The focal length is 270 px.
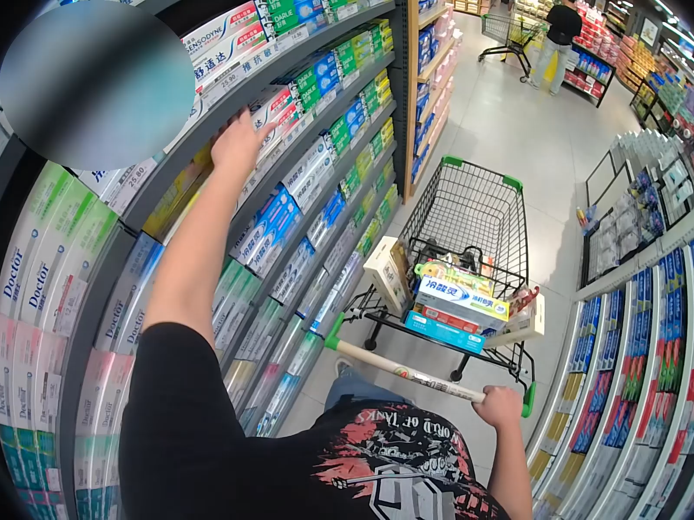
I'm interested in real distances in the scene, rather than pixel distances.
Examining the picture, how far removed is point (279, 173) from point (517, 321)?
2.368 feet

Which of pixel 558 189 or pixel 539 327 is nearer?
pixel 539 327

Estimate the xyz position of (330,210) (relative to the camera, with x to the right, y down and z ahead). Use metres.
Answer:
(-0.060, -0.183, 0.983)

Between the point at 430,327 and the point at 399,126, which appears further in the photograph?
the point at 399,126

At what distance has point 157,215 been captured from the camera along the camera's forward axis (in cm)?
40.5

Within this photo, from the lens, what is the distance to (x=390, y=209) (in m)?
1.50

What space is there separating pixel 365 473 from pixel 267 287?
24.76 inches

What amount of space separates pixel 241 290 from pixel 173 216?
0.962ft

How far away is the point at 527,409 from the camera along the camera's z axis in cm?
43.4

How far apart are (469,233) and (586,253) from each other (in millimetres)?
1059

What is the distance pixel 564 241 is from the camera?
1.39 m

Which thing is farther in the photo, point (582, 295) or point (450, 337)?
point (582, 295)

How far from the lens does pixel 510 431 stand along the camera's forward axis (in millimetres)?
371

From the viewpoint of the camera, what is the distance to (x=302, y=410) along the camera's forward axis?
130.6 cm

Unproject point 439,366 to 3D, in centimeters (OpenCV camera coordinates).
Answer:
(48.2, 55.9, 126.0)

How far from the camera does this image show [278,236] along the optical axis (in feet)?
2.40

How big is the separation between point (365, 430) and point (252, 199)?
1.659 ft

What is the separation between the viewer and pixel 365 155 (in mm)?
1022

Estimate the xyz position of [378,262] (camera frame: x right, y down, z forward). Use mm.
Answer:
(79, 6, 657)

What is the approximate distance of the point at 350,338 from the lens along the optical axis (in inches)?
52.78

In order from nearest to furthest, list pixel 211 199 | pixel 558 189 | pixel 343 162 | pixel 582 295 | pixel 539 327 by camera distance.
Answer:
pixel 211 199
pixel 539 327
pixel 343 162
pixel 582 295
pixel 558 189

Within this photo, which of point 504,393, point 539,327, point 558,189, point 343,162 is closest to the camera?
point 504,393

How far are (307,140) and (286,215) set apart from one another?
21.7 cm
